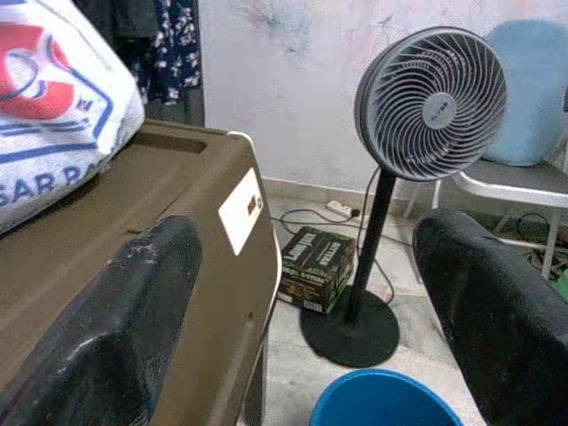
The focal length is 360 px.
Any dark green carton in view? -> Yes.
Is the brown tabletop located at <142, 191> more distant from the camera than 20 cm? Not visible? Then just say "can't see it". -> Yes.
